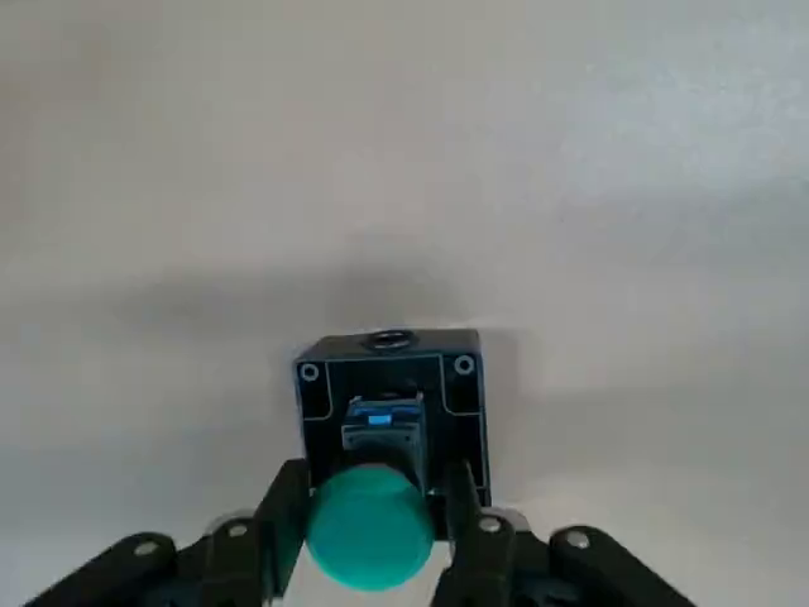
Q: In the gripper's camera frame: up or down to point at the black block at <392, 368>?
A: To be aimed dead at the black block at <392, 368>, I should move in my camera view up.
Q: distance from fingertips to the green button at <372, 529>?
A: The green button at <372, 529> sits 0.9 in from the gripper's fingertips.
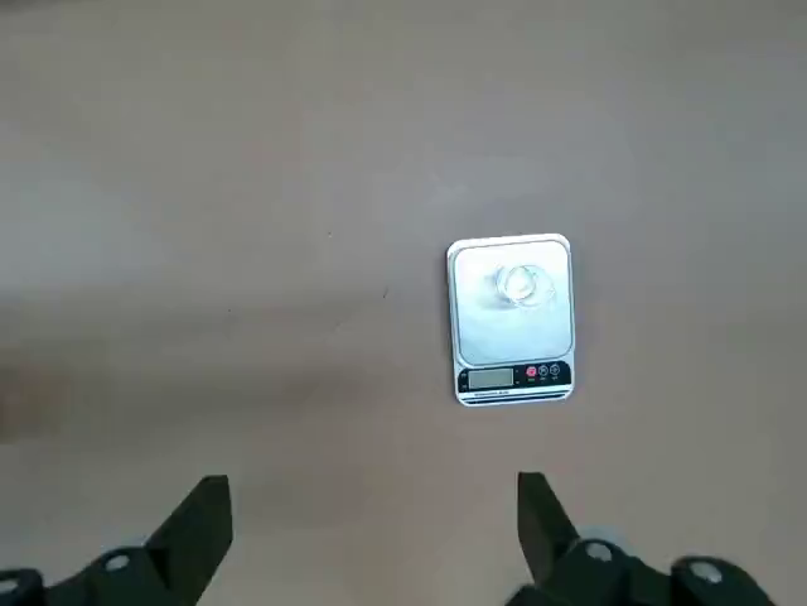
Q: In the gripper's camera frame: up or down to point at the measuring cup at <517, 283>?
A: To be aimed dead at the measuring cup at <517, 283>, I should move in my camera view up.
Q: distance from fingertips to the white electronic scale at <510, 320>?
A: The white electronic scale at <510, 320> sits 17.4 in from the gripper's fingertips.
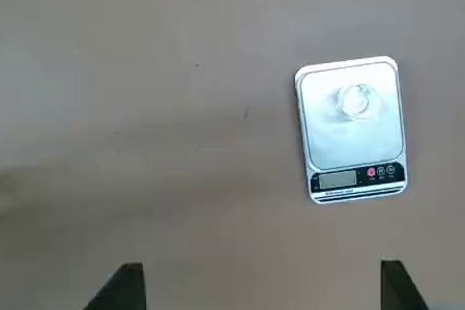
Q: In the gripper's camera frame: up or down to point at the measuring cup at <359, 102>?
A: To be aimed dead at the measuring cup at <359, 102>, I should move in my camera view up.
